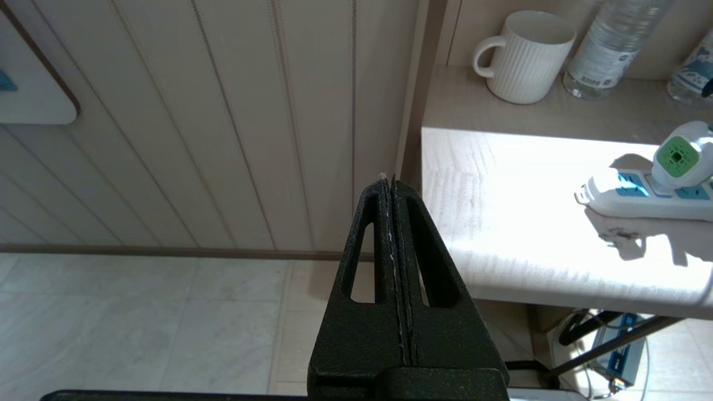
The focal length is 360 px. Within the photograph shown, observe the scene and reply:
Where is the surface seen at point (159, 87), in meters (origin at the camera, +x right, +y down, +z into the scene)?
(-0.390, -0.235, 0.710)

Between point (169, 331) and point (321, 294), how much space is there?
0.48 meters

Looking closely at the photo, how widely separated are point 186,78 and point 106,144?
1.093ft

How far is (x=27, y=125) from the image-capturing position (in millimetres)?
815

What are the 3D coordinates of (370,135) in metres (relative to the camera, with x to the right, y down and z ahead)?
(0.030, -0.151, 0.768)

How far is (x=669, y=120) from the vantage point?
0.53 meters

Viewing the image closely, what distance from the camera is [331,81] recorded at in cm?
66.7

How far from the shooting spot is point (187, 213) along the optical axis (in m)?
1.08

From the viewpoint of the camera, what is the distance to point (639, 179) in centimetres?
44.7

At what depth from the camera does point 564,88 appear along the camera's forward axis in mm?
564

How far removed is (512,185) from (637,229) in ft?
0.48

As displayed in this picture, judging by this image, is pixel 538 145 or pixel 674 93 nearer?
pixel 538 145

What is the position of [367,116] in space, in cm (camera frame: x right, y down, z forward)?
(2.3, -18.1, 72.9)

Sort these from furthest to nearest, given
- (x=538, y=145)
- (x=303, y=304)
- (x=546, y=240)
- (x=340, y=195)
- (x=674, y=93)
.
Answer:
1. (x=303, y=304)
2. (x=340, y=195)
3. (x=674, y=93)
4. (x=538, y=145)
5. (x=546, y=240)

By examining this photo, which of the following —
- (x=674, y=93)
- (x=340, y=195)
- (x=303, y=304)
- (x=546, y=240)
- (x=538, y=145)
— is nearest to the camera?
(x=546, y=240)

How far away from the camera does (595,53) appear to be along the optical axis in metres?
0.51

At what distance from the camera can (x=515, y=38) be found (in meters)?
0.49

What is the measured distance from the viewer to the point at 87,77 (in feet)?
2.30

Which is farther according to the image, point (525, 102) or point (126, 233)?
point (126, 233)

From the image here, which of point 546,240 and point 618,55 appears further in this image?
point 618,55

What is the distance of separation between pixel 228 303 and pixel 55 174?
23.48 inches

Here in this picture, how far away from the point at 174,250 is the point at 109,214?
23.6 centimetres

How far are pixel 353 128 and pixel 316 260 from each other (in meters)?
0.62
